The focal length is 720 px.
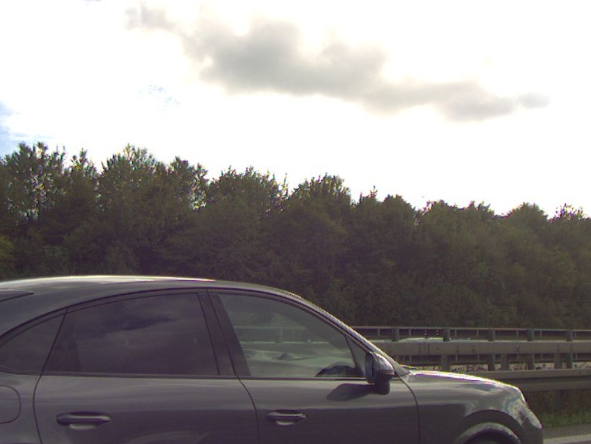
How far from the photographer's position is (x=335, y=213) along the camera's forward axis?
254 ft

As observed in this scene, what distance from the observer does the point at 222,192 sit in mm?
65241

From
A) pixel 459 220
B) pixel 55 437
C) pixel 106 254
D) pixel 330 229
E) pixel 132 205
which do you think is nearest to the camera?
pixel 55 437

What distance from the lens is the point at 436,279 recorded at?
7761 cm

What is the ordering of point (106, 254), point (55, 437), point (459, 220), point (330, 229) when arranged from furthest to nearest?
point (459, 220)
point (330, 229)
point (106, 254)
point (55, 437)

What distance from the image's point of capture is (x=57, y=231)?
64849mm

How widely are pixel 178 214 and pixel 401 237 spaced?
76.1 feet

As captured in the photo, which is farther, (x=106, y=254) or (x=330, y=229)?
(x=330, y=229)

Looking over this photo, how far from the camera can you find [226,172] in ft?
262

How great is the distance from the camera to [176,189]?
7584 centimetres

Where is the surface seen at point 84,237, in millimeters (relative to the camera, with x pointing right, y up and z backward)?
(-18304, -1179, -61193)

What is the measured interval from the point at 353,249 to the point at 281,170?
1279 centimetres

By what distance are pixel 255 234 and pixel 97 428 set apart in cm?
6699

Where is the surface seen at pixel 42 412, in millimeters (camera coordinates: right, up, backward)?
(-1020, -729, -2746)

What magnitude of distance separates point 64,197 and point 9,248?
988 cm

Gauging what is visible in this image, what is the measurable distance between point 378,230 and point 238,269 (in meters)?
18.7

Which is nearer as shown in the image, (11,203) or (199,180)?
(11,203)

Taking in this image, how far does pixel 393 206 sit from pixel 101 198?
98.8 feet

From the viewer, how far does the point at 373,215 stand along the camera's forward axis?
76.1 meters

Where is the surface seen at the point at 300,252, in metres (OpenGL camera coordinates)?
(0.32, -2.93, -71.97)

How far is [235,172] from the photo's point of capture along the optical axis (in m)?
79.0

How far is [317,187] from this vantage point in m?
80.8

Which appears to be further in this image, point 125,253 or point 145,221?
point 145,221
